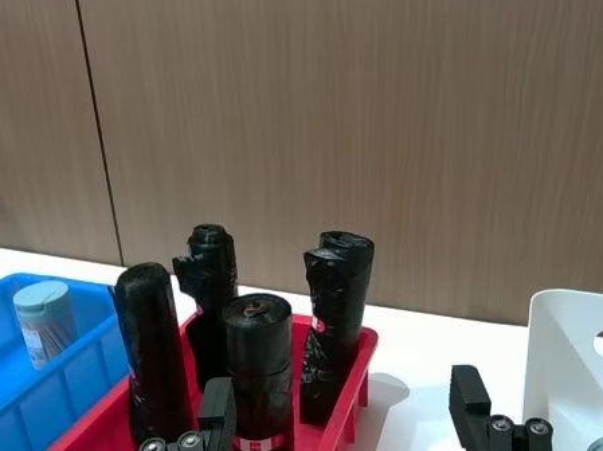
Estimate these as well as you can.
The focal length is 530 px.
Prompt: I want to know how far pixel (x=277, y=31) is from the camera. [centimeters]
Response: 57.9 cm

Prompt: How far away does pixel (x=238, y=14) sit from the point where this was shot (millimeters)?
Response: 588 mm

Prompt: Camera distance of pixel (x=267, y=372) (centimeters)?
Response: 32.9 cm

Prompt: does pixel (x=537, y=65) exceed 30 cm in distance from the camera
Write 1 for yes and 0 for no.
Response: 1

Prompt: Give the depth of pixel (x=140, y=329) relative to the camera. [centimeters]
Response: 37.6 cm

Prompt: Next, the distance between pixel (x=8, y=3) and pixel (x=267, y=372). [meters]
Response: 0.626 m

